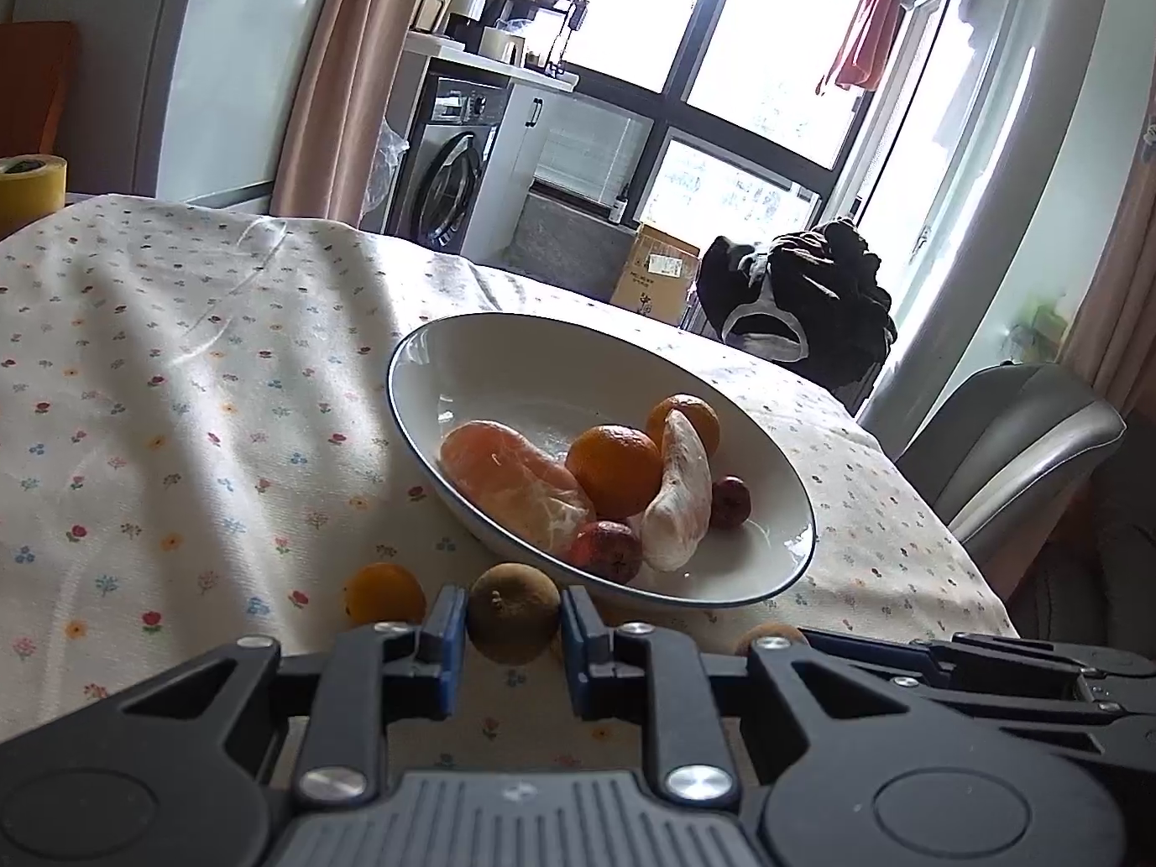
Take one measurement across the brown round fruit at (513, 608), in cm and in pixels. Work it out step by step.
Actual size ≈ 2.3 cm
Edges: (509, 664), (517, 563)
Size in the image = √((517 − 509)² + (664 − 563)²) = 101 px
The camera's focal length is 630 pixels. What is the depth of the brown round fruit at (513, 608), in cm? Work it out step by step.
Distance from the camera = focal length × actual size / size in the image = 630 × 2.3 / 101 = 14.3 cm
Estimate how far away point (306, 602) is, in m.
0.20
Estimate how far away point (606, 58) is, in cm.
239.9
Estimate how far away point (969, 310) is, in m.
1.04
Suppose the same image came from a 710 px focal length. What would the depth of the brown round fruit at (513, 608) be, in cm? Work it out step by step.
Distance from the camera = focal length × actual size / size in the image = 710 × 2.3 / 101 = 16.2 cm
